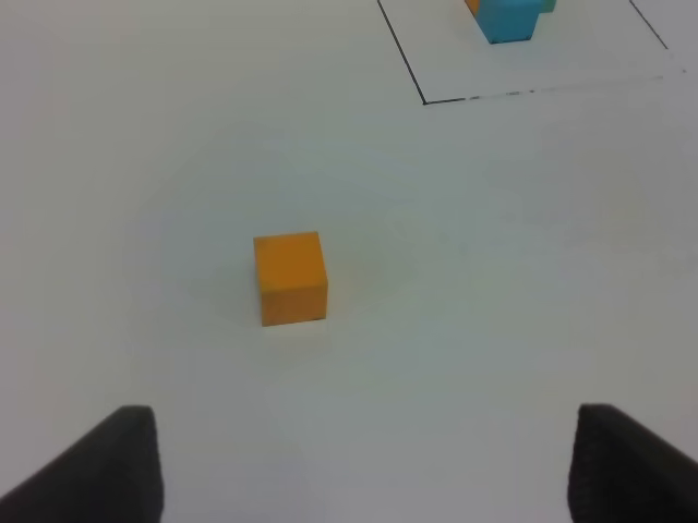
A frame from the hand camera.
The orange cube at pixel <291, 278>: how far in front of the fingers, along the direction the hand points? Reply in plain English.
Looking down the gripper's axis, the fingertips are behind the orange cube at pixel <291, 278> by 24.1 centimeters.
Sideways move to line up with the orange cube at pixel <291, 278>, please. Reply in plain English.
The left/right gap between the gripper fingers and the orange cube at pixel <291, 278> measures 3.8 centimeters to the left.
